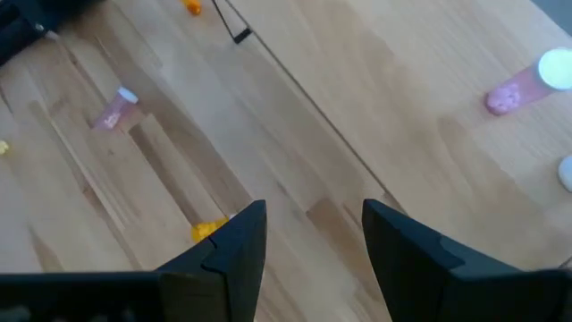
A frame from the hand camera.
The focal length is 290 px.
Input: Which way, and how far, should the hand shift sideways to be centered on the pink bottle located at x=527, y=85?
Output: Right by 5.6 inches
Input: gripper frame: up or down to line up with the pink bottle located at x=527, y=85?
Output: Up
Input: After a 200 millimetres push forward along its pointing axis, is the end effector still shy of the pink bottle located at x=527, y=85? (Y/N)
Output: N
